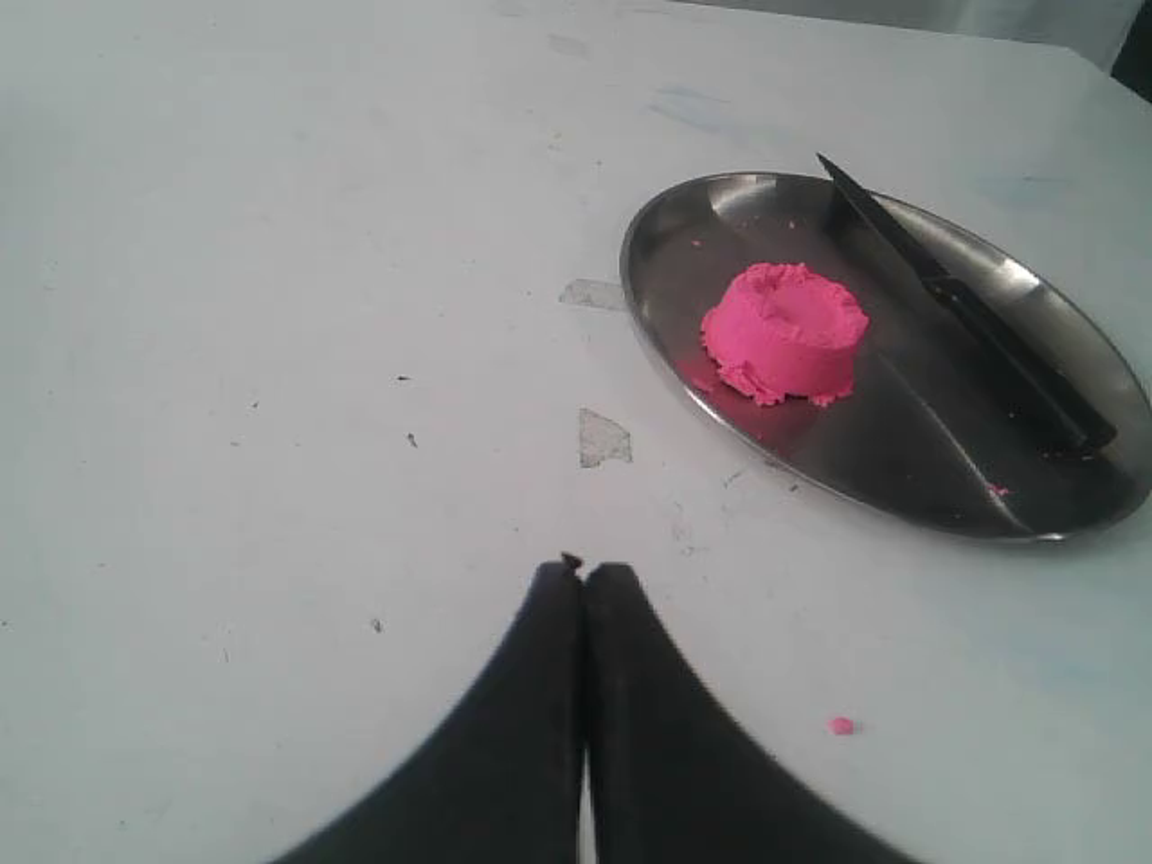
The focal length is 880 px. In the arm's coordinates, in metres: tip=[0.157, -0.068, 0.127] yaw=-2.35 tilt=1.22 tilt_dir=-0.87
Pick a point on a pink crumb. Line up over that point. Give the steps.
Pink crumb: at (837, 724)
Spot straight below the gripper: below the image
Offset right in the image ~ 0.114 m
Offset up in the image ~ 0.068 m
Image right, in the arm's axes = (cos(yaw), sin(yaw)) = (cos(-2.35), sin(-2.35)) = (-0.703, -0.711)
Image up, in the arm's axes = (-sin(yaw), cos(yaw)) = (0.711, -0.703)
Move = offset right * image right + offset up * image up = 0.114 * (-0.703, -0.711) + 0.068 * (0.711, -0.703) = (-0.032, -0.129) m
Target = tip + move = (0.157, -0.068) + (-0.032, -0.129) = (0.125, -0.197) m
Length of the move = sqrt((-0.032)**2 + (-0.129)**2) = 0.133 m
Lined up before moving (within 0.02 m)? 0.133 >= 0.02, so no
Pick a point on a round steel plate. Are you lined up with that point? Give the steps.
Round steel plate: at (666, 216)
Spot straight below the gripper: below the image
Offset right in the image ~ 0.077 m
Offset up in the image ~ 0.333 m
Image right, in the arm's axes = (cos(yaw), sin(yaw)) = (cos(-2.35), sin(-2.35)) = (-0.703, -0.711)
Image up, in the arm's axes = (-sin(yaw), cos(yaw)) = (0.711, -0.703)
Move = offset right * image right + offset up * image up = 0.077 * (-0.703, -0.711) + 0.333 * (0.711, -0.703) = (0.183, -0.289) m
Target = tip + move = (0.157, -0.068) + (0.183, -0.289) = (0.340, -0.357) m
Length of the move = sqrt(0.183**2 + (-0.289)**2) = 0.342 m
Lined up (within 0.02 m)? 0.342 >= 0.02, so no
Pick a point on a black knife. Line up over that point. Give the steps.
Black knife: at (965, 306)
Spot straight below the gripper: below the image
Offset right in the image ~ 0.211 m
Offset up in the image ~ 0.272 m
Image right, in the arm's axes = (cos(yaw), sin(yaw)) = (cos(-2.35), sin(-2.35)) = (-0.703, -0.711)
Image up, in the arm's axes = (-sin(yaw), cos(yaw)) = (0.711, -0.703)
Move = offset right * image right + offset up * image up = 0.211 * (-0.703, -0.711) + 0.272 * (0.711, -0.703) = (0.045, -0.341) m
Target = tip + move = (0.157, -0.068) + (0.045, -0.341) = (0.202, -0.409) m
Length of the move = sqrt(0.045**2 + (-0.341)**2) = 0.344 m
Lined up before moving (within 0.02 m)? 0.344 >= 0.02, so no
